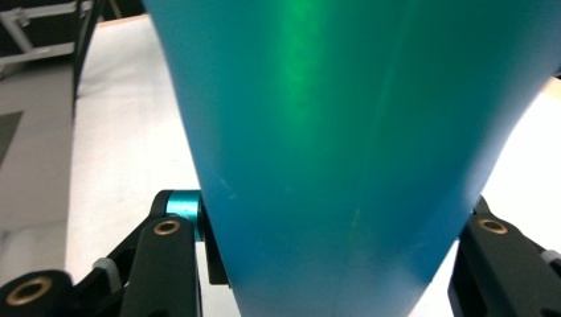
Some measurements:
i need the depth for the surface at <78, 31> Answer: approx. 31.0 cm
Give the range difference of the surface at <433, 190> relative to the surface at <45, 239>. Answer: approx. -29.6 cm
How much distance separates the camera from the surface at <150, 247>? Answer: approx. 6.5 cm
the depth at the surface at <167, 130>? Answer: approx. 30.6 cm
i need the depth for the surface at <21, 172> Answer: approx. 124.5 cm
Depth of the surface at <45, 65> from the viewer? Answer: approx. 193.4 cm
